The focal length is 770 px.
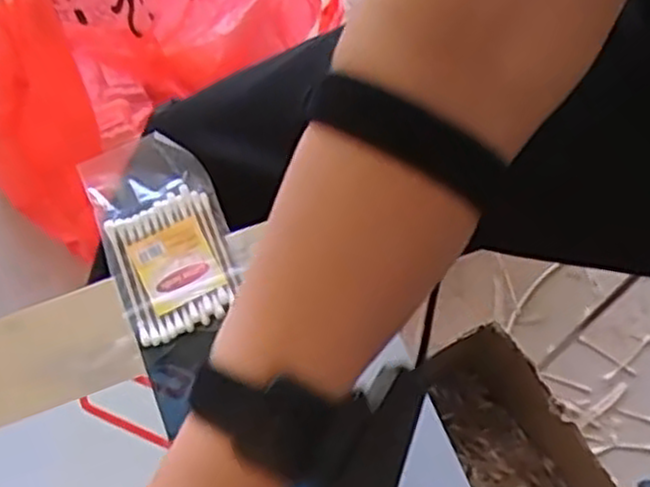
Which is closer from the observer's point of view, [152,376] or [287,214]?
[287,214]

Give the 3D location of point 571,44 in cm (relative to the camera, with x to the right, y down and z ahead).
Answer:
(8.4, -6.8, 27.1)

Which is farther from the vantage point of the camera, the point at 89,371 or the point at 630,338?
the point at 630,338

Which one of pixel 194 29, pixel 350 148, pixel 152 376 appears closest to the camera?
pixel 350 148

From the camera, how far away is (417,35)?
0.259 meters

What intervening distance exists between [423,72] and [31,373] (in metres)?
0.250

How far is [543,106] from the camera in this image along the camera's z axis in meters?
0.285

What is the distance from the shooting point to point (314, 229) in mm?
270

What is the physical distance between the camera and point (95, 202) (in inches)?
16.58

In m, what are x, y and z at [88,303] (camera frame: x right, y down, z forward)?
(-0.124, 0.032, 0.401)

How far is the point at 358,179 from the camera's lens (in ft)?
0.867

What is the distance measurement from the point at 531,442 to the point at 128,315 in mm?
500

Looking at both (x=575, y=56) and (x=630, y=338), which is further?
(x=630, y=338)

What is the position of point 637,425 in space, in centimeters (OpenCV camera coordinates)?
(32.2, 18.8, 81.2)

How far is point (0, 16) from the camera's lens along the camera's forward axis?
0.706 metres

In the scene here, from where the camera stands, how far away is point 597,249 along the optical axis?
405 mm

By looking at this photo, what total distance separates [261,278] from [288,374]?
3.5cm

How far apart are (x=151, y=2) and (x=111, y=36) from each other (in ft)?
0.224

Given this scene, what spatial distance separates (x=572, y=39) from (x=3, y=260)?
32.44 inches

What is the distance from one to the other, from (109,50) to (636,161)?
71.5cm

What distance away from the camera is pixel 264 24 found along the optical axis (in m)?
0.758

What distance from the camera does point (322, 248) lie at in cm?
26.9

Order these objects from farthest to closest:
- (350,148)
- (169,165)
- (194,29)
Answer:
(194,29) > (169,165) > (350,148)
